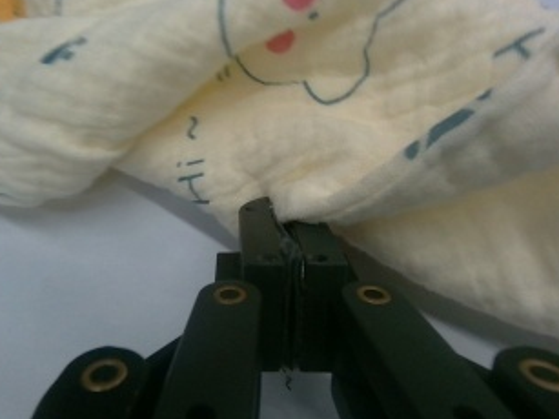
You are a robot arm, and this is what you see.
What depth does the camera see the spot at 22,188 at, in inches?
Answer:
4.6 inches
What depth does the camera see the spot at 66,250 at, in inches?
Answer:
4.9 inches
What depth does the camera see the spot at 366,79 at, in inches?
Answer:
4.8 inches
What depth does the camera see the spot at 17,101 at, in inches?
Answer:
4.5 inches
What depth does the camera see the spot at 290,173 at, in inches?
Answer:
4.3 inches
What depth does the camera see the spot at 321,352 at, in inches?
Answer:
3.3 inches
